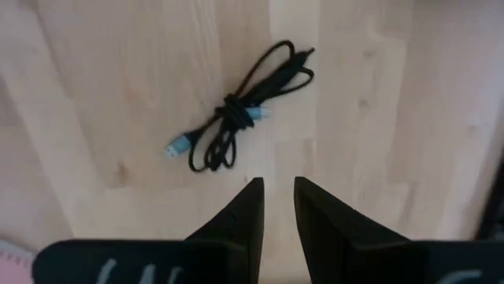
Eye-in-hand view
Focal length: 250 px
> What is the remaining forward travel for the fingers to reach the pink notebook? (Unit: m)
0.117 metres.
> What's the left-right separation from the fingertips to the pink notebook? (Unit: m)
Left: 0.270 metres.
